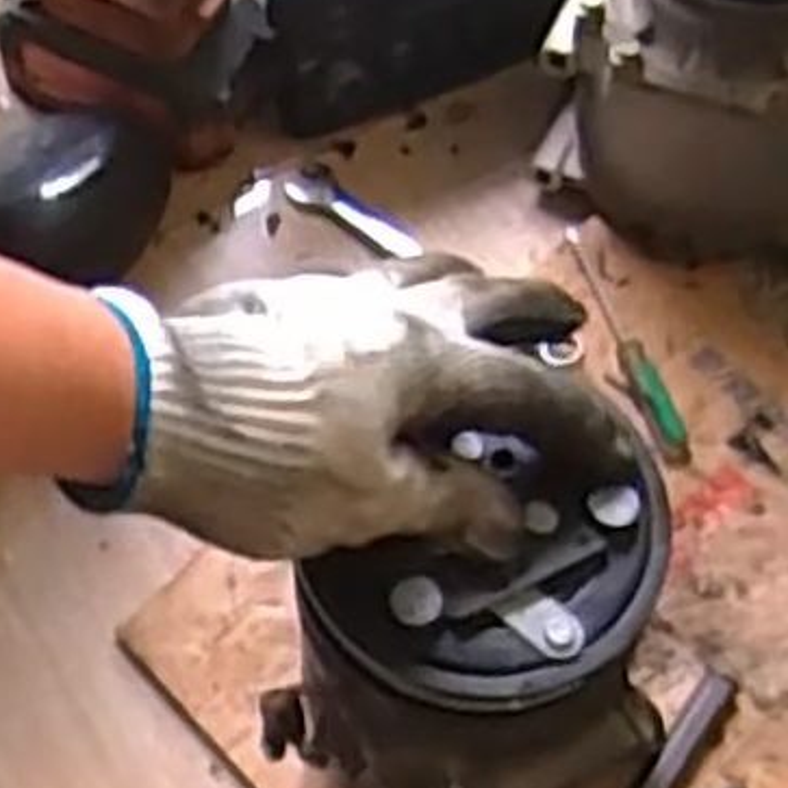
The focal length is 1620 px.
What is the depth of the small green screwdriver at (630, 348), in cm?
74.9
